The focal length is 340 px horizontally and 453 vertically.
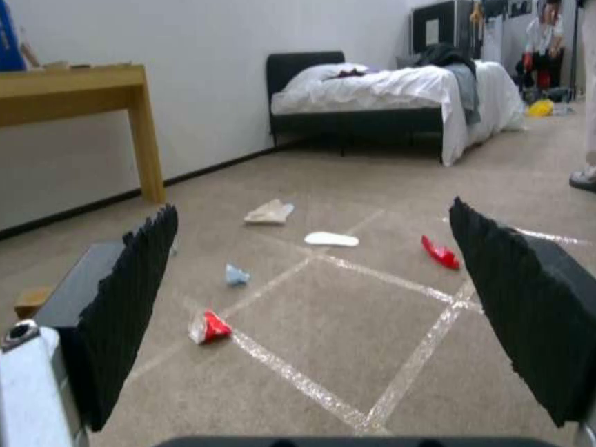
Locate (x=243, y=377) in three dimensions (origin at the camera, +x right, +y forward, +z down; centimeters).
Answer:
(-15.0, 91.9, 31.6)

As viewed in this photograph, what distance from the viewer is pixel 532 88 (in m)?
5.286

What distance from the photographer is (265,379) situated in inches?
35.47

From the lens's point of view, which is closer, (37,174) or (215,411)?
(215,411)

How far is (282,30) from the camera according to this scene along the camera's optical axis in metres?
3.905

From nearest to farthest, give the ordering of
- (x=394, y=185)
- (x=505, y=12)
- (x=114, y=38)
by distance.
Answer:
(x=394, y=185) < (x=114, y=38) < (x=505, y=12)

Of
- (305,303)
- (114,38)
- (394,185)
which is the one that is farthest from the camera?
(114,38)

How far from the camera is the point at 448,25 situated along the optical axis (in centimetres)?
556.1

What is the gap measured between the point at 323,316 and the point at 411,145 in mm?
2639

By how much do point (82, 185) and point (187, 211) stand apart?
956 millimetres

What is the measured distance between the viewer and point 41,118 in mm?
2263

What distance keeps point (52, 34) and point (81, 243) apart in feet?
4.015

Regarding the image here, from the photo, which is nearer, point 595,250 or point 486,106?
point 595,250

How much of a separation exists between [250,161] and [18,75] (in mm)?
2079

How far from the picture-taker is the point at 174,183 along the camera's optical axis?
306.1cm

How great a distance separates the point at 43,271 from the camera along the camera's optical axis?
1684 mm

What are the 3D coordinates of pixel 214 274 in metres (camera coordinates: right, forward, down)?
(-0.363, 1.453, 0.164)

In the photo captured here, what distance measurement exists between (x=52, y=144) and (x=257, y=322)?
7.199 feet

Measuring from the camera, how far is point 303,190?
8.057 feet

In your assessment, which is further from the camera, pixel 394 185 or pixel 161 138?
pixel 161 138

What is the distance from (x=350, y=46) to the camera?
4.862 meters

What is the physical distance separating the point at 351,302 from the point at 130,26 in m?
2.592

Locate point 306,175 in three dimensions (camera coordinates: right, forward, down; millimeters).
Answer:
(73, 2817, -303)
